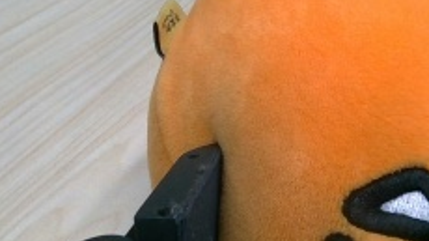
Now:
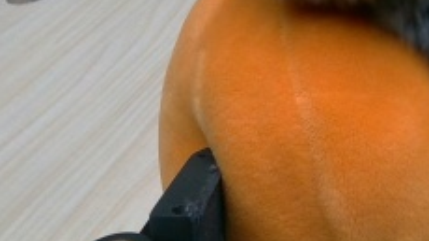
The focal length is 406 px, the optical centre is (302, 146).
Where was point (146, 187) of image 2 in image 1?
hidden
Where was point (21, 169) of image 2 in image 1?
[9, 67]
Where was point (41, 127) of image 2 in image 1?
[34, 29]
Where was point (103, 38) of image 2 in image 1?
out of view
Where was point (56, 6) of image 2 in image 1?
out of view
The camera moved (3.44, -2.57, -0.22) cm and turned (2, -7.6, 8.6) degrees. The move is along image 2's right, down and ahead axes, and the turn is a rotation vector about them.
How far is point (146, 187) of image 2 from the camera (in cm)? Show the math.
In image 1: hidden, so can't triangulate
Depth ≈ 21.5 cm
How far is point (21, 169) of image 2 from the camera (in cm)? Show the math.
In image 1: (9, 67)
Lens distortion: small
With the camera's turn undone = (9, 67) rotated by (-2, 7.6, -8.6) degrees = (78, 124)
Disparity in x = 78 - 21 = 57 px
Pixels from centre = 78 - 302 = -224 px
Depth = (focal length · move right - pixels from centre · move ahead) / disparity = (406 · 3.44 - (-224) · (-0.22)) / 57 = (1396.64 - 49.28) / 57 = 1347.36 / 57 = 23.6 cm
